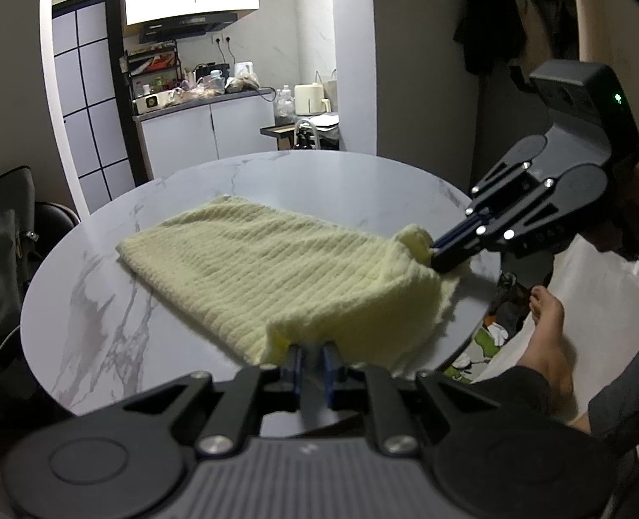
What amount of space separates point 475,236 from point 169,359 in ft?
0.759

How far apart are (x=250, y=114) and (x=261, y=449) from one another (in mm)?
2370

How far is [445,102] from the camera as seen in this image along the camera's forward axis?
1442mm

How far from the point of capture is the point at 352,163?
0.512 metres

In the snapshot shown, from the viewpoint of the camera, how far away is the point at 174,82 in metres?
1.959

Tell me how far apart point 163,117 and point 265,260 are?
78.83 inches

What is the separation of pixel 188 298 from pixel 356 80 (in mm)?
1325

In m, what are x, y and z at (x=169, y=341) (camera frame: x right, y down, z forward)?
(-0.102, 0.055, 0.191)

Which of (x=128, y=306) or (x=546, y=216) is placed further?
(x=128, y=306)

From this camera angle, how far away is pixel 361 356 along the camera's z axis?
0.166 meters

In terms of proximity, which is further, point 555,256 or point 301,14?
point 301,14

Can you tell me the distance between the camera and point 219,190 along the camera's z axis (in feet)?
1.433

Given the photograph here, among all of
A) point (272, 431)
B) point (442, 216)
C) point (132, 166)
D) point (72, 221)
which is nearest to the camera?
point (272, 431)

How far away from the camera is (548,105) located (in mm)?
182

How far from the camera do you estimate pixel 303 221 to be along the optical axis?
12.29 inches

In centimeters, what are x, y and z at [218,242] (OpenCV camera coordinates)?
(-9.6, -1.6, 28.7)

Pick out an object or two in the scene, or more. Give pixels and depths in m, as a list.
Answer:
- round marble tabletop [346, 178]: 0.442 m
- pale yellow towel [270, 275]: 0.241 m

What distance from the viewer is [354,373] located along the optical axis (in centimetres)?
10.4
